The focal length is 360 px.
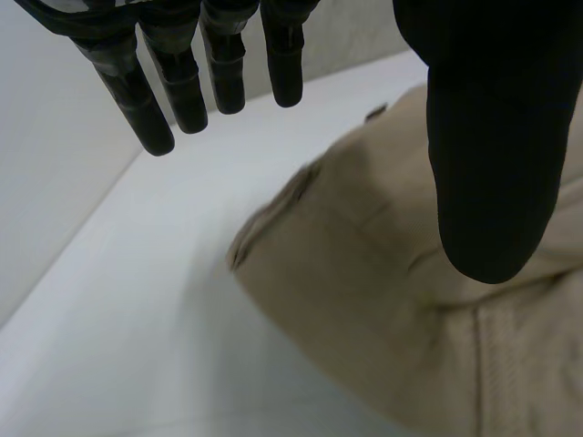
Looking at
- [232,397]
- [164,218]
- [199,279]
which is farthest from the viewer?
[164,218]

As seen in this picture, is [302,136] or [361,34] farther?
[361,34]

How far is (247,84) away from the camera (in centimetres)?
60.0

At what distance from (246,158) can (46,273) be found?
22.7 cm

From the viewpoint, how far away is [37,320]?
0.285 m

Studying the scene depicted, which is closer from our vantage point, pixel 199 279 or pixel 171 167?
pixel 199 279

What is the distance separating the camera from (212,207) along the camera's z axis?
12.92 inches

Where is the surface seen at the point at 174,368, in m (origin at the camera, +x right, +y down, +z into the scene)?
(-0.067, 0.084, 0.203)

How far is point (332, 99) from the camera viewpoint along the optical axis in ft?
1.607

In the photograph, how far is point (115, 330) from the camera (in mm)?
242

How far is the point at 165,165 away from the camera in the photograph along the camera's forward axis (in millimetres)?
467

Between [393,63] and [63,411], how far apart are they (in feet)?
1.878

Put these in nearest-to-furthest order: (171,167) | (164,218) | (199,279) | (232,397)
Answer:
(232,397) < (199,279) < (164,218) < (171,167)

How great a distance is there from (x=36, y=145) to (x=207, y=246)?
9.64 inches

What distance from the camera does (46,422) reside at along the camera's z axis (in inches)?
8.02

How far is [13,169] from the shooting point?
339 mm

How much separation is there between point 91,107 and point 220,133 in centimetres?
17.4

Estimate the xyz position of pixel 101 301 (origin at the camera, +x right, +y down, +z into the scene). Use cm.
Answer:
(-14.6, 6.1, 27.2)

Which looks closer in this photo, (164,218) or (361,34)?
(164,218)

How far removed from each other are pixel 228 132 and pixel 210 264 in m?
0.288

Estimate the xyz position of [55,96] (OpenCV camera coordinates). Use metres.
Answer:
(-0.279, -0.147, 0.416)

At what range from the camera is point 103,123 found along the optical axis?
0.494 m

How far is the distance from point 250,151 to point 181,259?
7.14 inches
